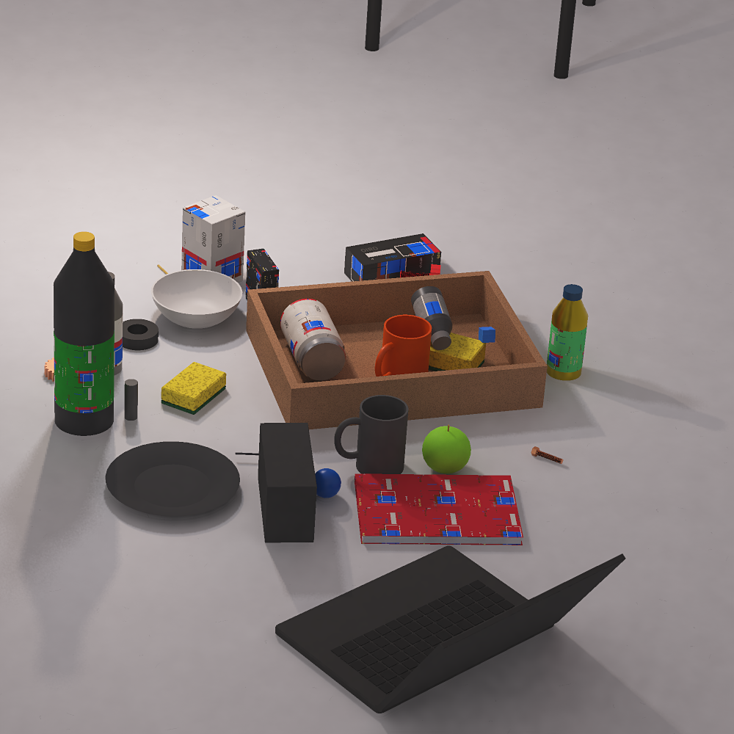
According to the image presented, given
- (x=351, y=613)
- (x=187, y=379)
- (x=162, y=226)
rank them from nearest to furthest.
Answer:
(x=351, y=613), (x=187, y=379), (x=162, y=226)

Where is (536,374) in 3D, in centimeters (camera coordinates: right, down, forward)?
(25.9, 1.2, 378.2)

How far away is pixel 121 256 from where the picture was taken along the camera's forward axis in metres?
4.148

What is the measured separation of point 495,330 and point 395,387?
309mm

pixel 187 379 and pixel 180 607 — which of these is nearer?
pixel 180 607

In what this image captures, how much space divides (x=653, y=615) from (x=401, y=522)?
38.3 centimetres

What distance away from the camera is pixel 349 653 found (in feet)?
10.650

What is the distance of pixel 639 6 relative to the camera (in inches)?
204.50

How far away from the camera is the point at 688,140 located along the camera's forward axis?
4655 mm

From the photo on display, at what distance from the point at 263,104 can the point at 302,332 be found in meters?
0.966

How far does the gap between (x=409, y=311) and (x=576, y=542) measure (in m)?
0.642

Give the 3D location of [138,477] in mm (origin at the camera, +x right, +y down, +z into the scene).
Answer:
(-330, 159, 3583)

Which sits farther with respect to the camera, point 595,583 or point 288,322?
point 288,322

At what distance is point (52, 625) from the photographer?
3.281m

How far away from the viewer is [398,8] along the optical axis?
511.1 cm

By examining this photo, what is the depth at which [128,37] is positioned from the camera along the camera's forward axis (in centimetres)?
491.0

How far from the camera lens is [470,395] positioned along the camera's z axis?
148.42 inches
